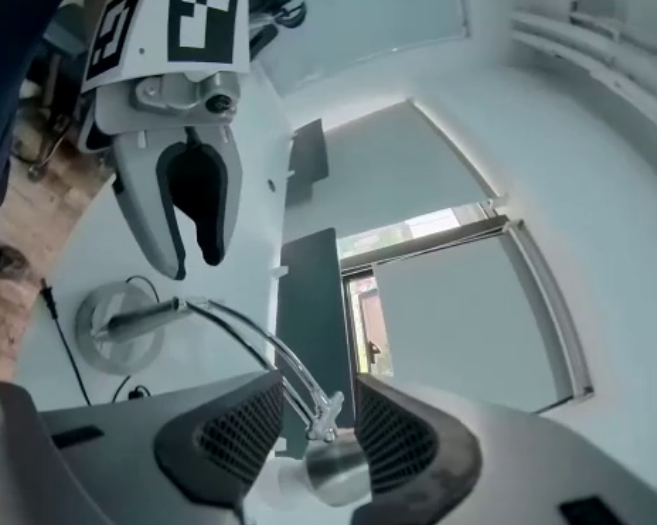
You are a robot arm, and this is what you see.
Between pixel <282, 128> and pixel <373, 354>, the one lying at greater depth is pixel <282, 128>.
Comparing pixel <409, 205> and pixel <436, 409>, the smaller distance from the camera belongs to pixel <436, 409>.
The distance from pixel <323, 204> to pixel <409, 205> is 46.6 cm.
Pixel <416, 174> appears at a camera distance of 104.4 cm.
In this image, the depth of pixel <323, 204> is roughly 117.6 cm.
